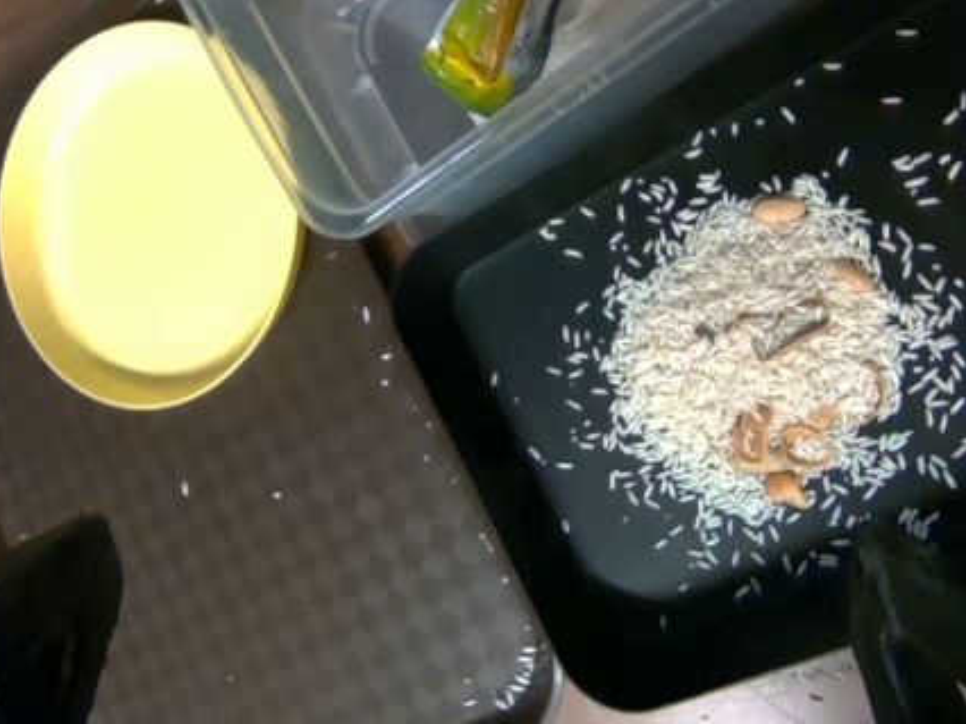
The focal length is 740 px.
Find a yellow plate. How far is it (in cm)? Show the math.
Location: (148, 216)
Endpoints: (50, 75), (221, 380)
Span in the image = sqrt((221 - 50)^2 + (380 - 75)^2) = 350 px
Actual span ≈ 18.1 cm
Depth = focal length * actual span / span in the image = 740 * 18.1 / 350 = 38.3 cm
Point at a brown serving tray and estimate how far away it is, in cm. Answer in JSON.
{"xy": [325, 607], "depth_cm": 34.2}
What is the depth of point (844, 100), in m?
0.26
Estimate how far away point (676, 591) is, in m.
0.29
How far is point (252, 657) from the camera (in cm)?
35.8
